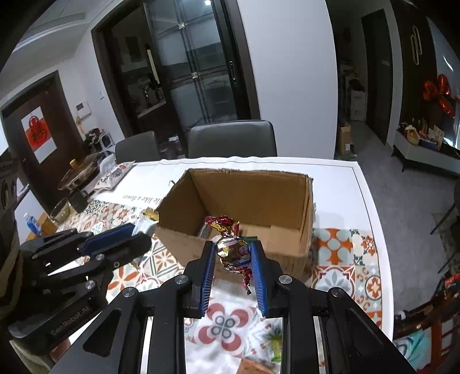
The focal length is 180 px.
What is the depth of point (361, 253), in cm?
28.0
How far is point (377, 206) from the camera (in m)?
1.14
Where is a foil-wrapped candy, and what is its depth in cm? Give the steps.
Location: (233, 252)
Edges: (220, 259), (248, 245)
Size in the image = √((248 - 220)² + (259 - 245)²) = 31 px
Physical size ≈ 2.1 cm
Distance = focal length · physical size / size in the image = 180 · 2.1 / 31 = 12.2 cm
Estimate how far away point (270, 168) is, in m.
0.55
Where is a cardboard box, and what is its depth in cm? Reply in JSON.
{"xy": [272, 204], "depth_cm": 32.7}
